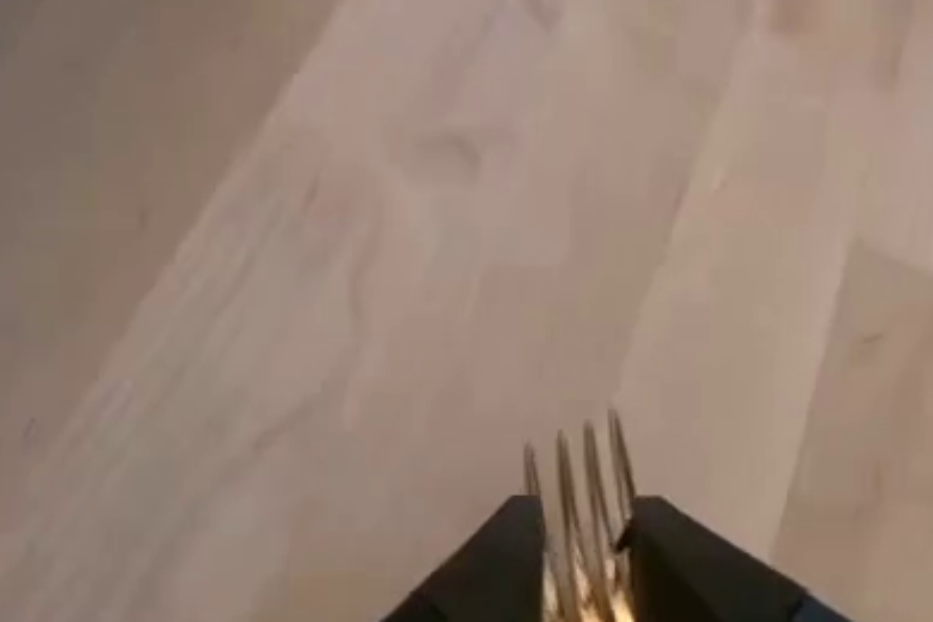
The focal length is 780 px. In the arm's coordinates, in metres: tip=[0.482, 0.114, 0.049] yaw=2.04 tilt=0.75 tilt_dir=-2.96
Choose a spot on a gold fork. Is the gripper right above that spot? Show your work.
Gold fork: at (580, 558)
Spot straight below the gripper: (515, 578)
Offset right in the image ≈ 0.013 m
Offset up in the image ≈ 0.004 m
Image right, in the arm's axes = (cos(yaw), sin(yaw)) = (cos(2.04), sin(2.04)) = (-0.452, 0.892)
Image up, in the arm's axes = (-sin(yaw), cos(yaw)) = (-0.892, -0.452)
Move = offset right * image right + offset up * image up = 0.013 * (-0.452, 0.892) + 0.004 * (-0.892, -0.452) = (-0.009, 0.010) m
New position = tip + move = (0.482, 0.114) + (-0.009, 0.010) = (0.473, 0.124) m
Length of the move = sqrt((-0.009)^2 + 0.010^2) = 0.013 m
Lined up (within 0.02 m)? 0.013 < 0.02, so yes
